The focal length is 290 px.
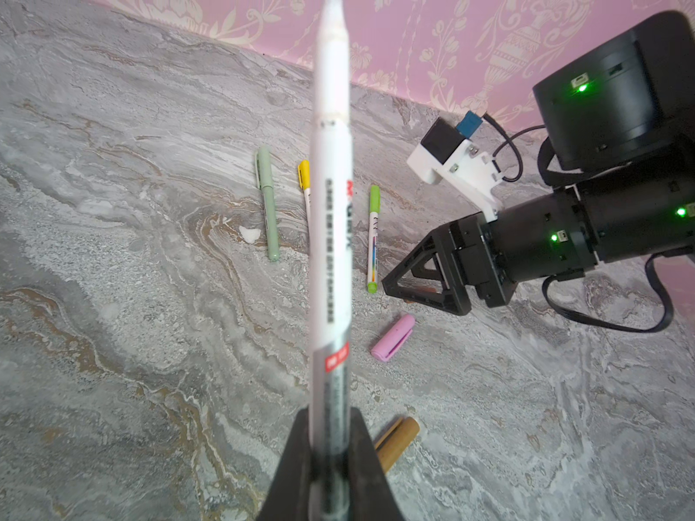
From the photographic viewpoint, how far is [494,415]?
0.981ft

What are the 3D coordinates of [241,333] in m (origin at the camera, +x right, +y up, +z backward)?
(-0.089, -0.057, -0.240)

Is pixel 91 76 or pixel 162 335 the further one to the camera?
pixel 91 76

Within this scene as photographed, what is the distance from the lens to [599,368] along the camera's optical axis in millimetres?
393

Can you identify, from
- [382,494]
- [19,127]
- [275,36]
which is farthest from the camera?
[275,36]

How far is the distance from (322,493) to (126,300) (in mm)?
220

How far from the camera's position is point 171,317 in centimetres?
22.5

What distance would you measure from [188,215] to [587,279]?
1.872ft

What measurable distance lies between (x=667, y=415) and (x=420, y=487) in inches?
14.97

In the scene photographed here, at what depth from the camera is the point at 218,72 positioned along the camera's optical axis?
38.5 cm

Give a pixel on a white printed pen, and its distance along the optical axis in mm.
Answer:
(329, 225), 67 mm

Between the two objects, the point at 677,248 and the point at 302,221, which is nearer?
the point at 677,248

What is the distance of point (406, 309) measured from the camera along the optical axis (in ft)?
1.045

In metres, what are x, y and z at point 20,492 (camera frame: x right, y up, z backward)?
(-0.182, -0.121, -0.154)

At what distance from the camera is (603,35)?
1.799ft

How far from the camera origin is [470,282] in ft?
0.751

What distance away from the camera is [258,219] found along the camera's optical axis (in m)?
0.299

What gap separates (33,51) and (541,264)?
0.522 meters
